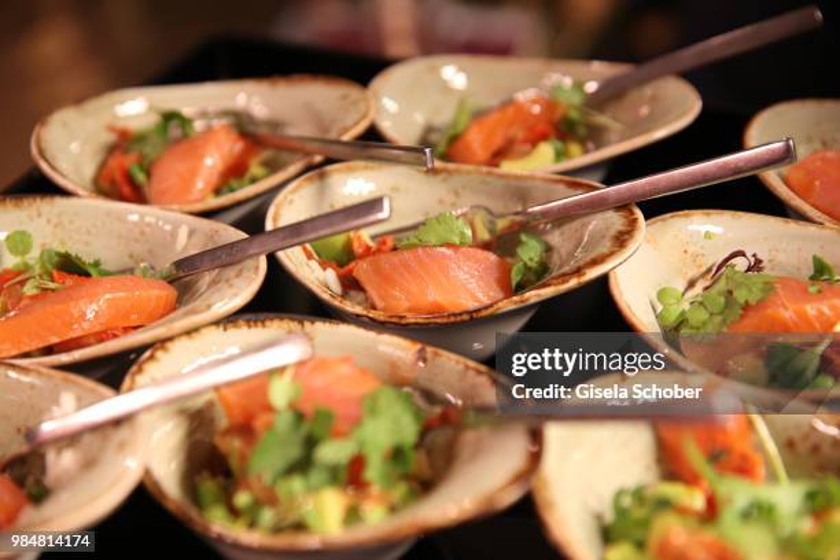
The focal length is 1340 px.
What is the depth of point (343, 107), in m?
0.643
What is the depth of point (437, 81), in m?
0.690
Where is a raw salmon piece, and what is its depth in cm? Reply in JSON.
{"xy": [315, 394], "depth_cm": 43.7}
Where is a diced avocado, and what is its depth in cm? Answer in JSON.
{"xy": [531, 159], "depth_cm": 61.7}
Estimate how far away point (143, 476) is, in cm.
42.7
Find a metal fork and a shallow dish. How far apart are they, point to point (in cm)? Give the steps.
Metal fork: pixel (623, 192), depth ≈ 51.0 cm
Shallow dish: pixel (444, 195), depth ≈ 56.5 cm
Gap across the image ≈ 6.7 cm
Depth gap = 56.5 − 51.0 = 5.5 cm
Distance = √(gap across the image² + depth gap²) = √(6.7² + 5.5²) = 8.7 cm
